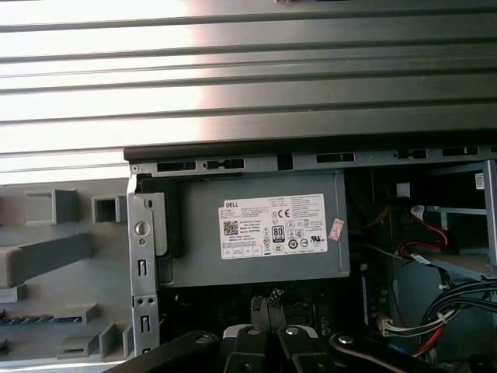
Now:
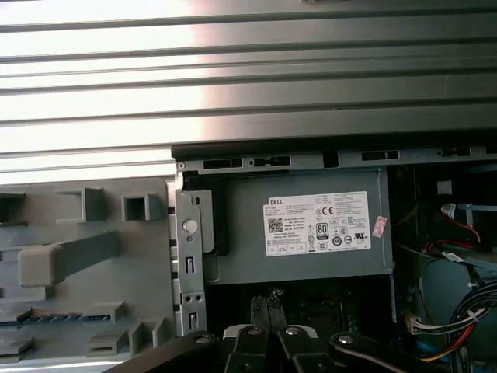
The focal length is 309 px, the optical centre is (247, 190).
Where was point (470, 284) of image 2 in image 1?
[441, 286]
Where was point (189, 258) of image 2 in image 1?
[142, 261]
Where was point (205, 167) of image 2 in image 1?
[158, 170]
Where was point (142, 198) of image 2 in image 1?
[113, 200]
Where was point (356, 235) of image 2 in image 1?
[312, 237]
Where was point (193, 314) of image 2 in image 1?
[146, 317]
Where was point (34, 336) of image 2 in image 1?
[7, 338]
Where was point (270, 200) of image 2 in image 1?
[226, 202]
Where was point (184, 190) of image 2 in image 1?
[137, 193]
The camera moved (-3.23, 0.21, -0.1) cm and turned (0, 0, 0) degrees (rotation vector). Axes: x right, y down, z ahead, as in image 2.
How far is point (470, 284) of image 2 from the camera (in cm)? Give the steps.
Same point in image 1: (441, 286)
Lens distortion: small
With the camera's turn undone = (441, 286) rotated by (0, 0, 0) degrees = (441, 286)
Parallax in x = 441 - 470 = -29 px
Pixels from centre = 441 - 247 = 194 px
Depth = (focal length * move right - pixels from centre * move ahead) / parallax = (309 * (-3.23) - 194 * (-0.1)) / (-29) = (-998.07 - (-19.4)) / (-29) = -978.67 / (-29) = 33.7 cm
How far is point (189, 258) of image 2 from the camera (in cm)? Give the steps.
Same point in image 1: (142, 261)
Lens distortion: small
With the camera's turn undone = (142, 261) rotated by (0, 0, 0) degrees = (142, 261)
Parallax in x = 142 - 189 = -47 px
Pixels from centre = 142 - 247 = -105 px
Depth = (focal length * move right - pixels from centre * move ahead) / parallax = (309 * (-3.23) - (-105) * (-0.1)) / (-47) = (-998.07 - 10.5) / (-47) = -1008.57 / (-47) = 21.5 cm
